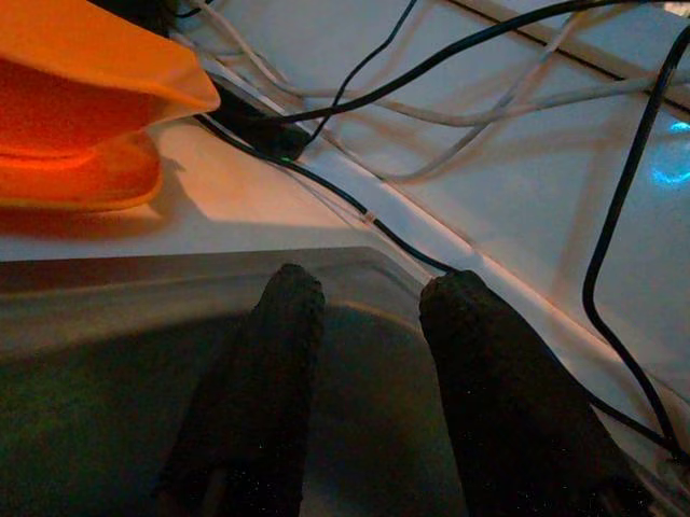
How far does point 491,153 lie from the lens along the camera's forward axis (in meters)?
0.343

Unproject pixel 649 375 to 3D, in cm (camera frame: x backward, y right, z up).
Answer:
(-29.8, 21.5, -8.6)

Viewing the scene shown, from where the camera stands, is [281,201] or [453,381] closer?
[453,381]

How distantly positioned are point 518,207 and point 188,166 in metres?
0.251

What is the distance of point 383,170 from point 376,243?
86 millimetres

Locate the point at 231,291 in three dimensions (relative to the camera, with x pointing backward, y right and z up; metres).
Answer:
(-0.188, -0.050, -0.017)

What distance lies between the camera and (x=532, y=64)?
12.47 inches

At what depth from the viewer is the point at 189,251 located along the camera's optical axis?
7.82 inches

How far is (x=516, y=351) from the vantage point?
0.230 feet

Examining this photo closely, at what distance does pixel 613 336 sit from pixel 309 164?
0.293 meters

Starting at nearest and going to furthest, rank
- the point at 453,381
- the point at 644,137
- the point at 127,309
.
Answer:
the point at 453,381 < the point at 127,309 < the point at 644,137

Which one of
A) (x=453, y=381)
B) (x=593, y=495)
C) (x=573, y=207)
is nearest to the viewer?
(x=593, y=495)

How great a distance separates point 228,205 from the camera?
10.53 inches

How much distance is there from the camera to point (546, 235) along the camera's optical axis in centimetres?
33.2

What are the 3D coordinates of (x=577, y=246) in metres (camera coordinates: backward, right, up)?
(-0.319, 0.175, 0.006)

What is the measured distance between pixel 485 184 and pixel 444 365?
0.960 feet

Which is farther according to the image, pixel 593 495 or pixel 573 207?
pixel 573 207

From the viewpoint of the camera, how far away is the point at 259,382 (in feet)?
0.207

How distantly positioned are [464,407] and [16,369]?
12.0 centimetres

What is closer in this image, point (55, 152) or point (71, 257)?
point (71, 257)

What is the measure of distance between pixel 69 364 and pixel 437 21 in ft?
1.172

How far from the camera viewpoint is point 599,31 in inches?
10.98

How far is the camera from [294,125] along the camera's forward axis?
410 mm
